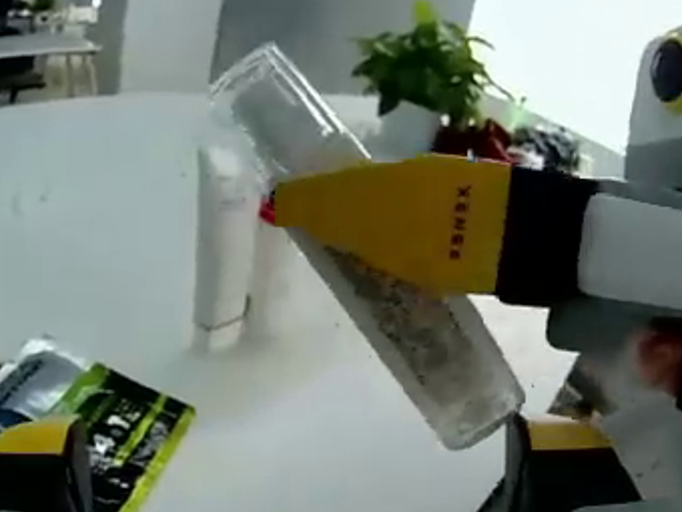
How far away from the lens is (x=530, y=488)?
3.04 inches

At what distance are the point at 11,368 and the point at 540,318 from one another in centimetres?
59.2

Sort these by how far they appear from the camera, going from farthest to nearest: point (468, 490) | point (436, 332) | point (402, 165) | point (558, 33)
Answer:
point (558, 33)
point (468, 490)
point (436, 332)
point (402, 165)

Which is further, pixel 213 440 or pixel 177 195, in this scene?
pixel 177 195

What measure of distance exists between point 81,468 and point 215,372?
0.252 metres

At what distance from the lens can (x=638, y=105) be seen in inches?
5.06

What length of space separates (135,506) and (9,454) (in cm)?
18.5

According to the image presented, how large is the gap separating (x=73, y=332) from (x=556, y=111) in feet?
7.665

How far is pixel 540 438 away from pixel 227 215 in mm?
236

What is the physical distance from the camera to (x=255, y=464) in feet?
0.873

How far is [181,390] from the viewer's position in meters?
0.303

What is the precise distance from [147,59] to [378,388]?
2763 mm

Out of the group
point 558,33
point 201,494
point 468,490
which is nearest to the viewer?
point 201,494

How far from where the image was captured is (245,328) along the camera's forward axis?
36.3 centimetres

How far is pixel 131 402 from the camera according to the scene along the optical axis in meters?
0.274

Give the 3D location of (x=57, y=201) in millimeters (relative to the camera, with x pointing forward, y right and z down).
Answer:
(475, -379, -71)

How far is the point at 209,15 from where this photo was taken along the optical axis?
8.205ft

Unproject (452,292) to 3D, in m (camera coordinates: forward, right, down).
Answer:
(0.082, 0.022, 0.007)

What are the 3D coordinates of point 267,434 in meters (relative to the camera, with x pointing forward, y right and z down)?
(0.291, -0.051, 0.132)

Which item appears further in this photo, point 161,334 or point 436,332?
point 161,334

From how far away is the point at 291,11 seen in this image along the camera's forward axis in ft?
9.131

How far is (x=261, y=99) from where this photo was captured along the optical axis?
0.309 ft
